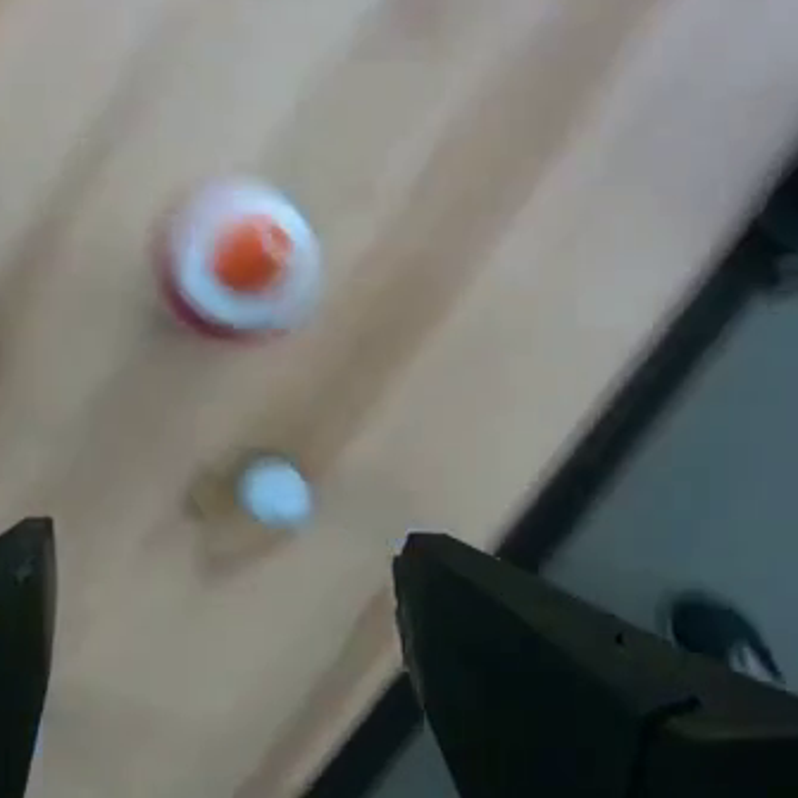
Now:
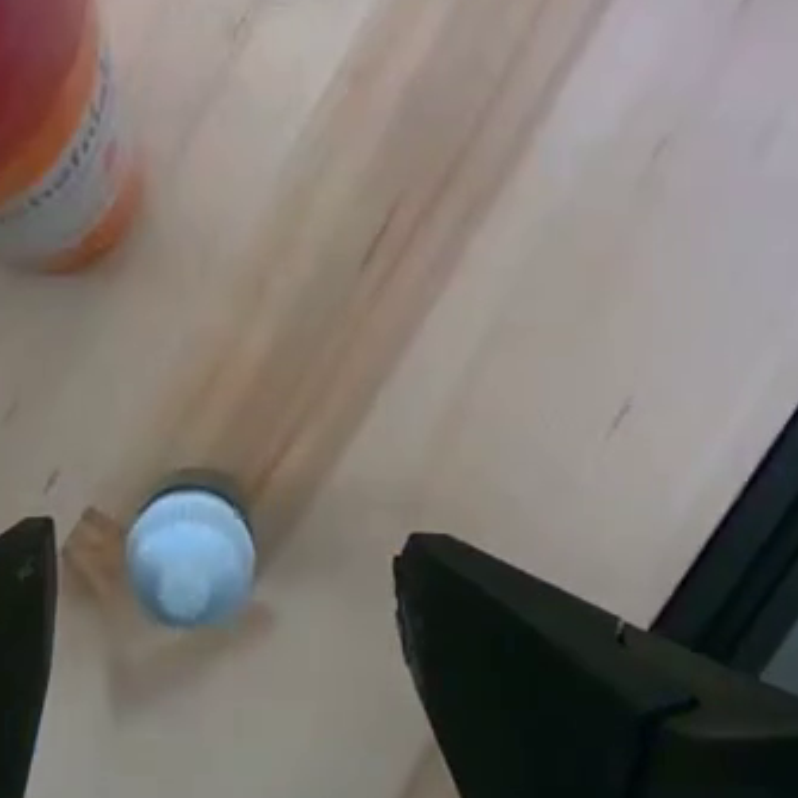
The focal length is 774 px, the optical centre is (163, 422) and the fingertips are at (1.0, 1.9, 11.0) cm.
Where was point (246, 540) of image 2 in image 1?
[304, 487]
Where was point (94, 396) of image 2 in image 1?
[216, 405]
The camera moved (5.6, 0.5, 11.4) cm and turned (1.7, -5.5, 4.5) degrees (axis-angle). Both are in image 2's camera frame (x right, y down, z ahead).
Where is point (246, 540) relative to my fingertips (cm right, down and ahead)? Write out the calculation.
Match in image 1: (304, 487)
Lens distortion: small
Without the rotation = (304, 487) rotated by (-1.7, 5.5, -4.5) degrees = (389, 497)
Shift in x = 389 − 246 = 143 px
Pixels from centre = 389 − 163 = 226 px
Depth = (focal length × move right − pixels from centre × move ahead) / shift = (774 × 5.6 − 226 × 11.4) / 143 = (4334.4 − 2576.4) / 143 = 1758 / 143 = 12.3 cm
Right of the camera = (x − centre x) × depth / focal length = (246 − 163) × 12.3 / 774 = 1.3 cm
Down from the camera = (y − centre y) × depth / focal length = (540 − 422) × 12.3 / 774 = 1.9 cm
Offset = (right, down, depth) − fingertips = (1.3, 1.9, 12.3) − (1.0, 1.9, 11.0) = (0.3, 0.0, 1.3) cm
If I closed now, would that point be between the fingertips? maybe
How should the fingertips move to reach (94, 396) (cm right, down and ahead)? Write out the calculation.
Match in image 1: (216, 405)
Lens distortion: small
Without the rotation = (216, 405) rotated by (-1.7, 5.5, -4.5) degrees = (291, 421)
Shift in x = 291 − 94 = 197 px
Pixels from centre = 291 − 163 = 128 px
Depth = (focal length × move right − pixels from centre × move ahead) / shift = (774 × 5.6 − 128 × 11.4) / 197 = (4334.4 − 1459.2) / 197 = 2875.2 / 197 = 14.6 cm
Right of the camera = (x − centre x) × depth / focal length = (94 − 163) × 14.6 / 774 = -1.3 cm
Down from the camera = (y − centre y) × depth / focal length = (396 − 422) × 14.6 / 774 = -0.5 cm
Offset = (right, down, depth) − fingertips = (-1.3, -0.5, 14.6) − (1.0, 1.9, 11.0) = (-2.3, -2.4, 3.6) cm
If I closed now, would that point be between the fingertips? no
